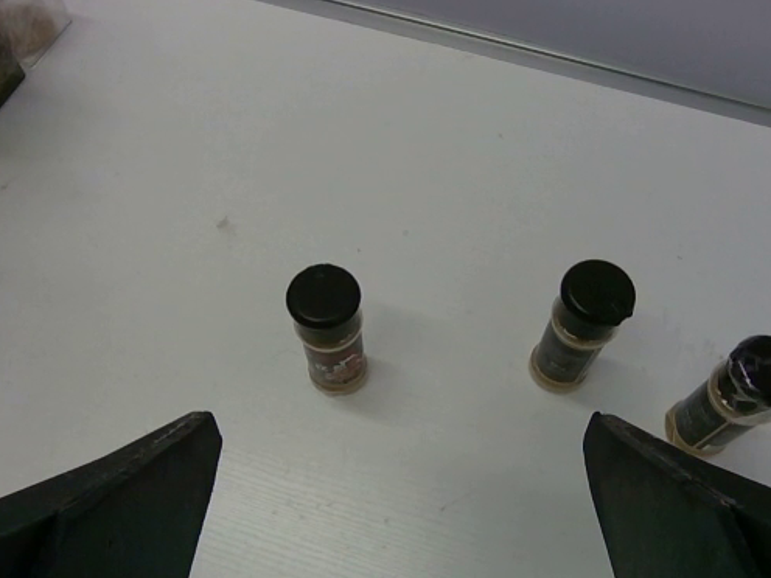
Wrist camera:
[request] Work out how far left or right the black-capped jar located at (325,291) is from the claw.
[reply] My estimate is 4.0 centimeters left.
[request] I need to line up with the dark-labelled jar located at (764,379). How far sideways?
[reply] Maybe 18.5 centimeters right.
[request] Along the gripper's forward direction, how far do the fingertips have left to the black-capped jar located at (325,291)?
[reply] 15.5 centimeters more.
